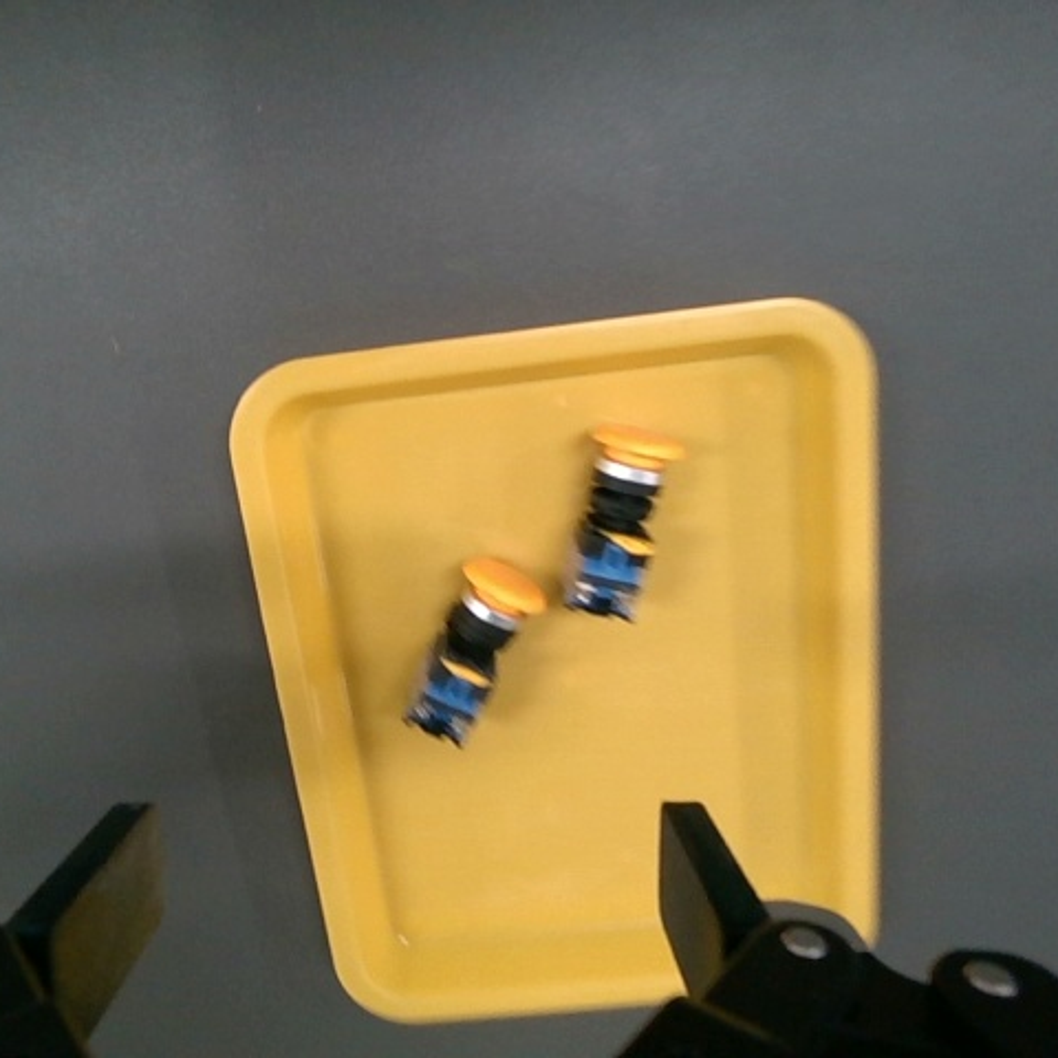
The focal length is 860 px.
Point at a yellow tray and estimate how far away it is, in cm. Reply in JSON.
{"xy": [490, 871], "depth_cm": 43.9}
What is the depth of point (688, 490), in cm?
38.4
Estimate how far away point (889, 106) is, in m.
0.341
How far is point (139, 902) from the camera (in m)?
0.142
